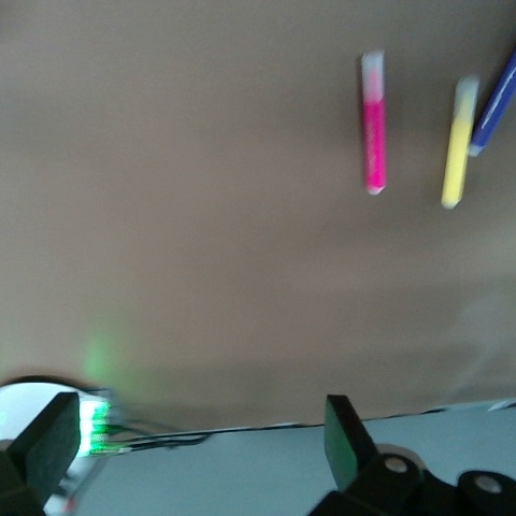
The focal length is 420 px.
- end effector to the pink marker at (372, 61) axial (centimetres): 17
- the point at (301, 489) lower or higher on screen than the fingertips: lower
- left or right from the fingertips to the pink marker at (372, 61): right
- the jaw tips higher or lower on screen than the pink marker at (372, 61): lower
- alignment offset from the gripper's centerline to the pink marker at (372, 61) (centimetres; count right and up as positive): [12, 20]
